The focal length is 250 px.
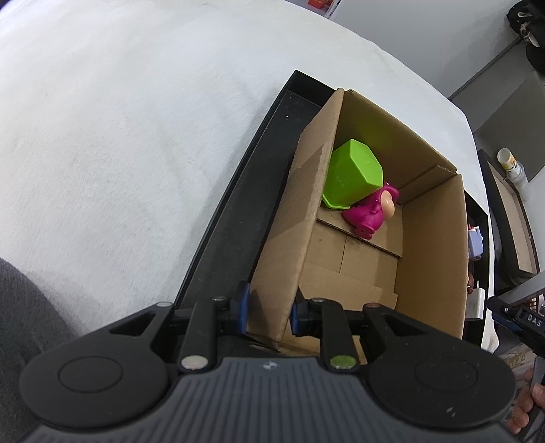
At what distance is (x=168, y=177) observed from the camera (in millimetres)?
213

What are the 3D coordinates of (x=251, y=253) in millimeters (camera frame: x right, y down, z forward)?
(-14, 20, 213)

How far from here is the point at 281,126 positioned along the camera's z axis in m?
0.268

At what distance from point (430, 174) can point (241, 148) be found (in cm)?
19.6

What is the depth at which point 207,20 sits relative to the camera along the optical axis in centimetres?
31.5

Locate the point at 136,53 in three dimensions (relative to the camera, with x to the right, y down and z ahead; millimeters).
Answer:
(-179, -239, 250)

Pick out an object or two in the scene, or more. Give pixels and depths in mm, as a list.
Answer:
- cardboard box (432,245): 212 mm
- green cup (352,177): 203 mm

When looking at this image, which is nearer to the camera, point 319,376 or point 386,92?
point 319,376

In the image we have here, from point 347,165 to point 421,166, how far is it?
9.1 centimetres

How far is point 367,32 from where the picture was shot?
109.3 cm

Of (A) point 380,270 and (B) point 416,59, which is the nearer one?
(A) point 380,270

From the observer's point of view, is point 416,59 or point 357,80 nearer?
point 357,80

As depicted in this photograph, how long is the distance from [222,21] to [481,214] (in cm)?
56.1

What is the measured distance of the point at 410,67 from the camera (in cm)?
116.8

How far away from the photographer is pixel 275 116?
0.887ft

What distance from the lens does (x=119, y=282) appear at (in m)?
0.175

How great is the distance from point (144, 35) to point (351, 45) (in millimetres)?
408

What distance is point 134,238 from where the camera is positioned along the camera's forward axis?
0.189 meters
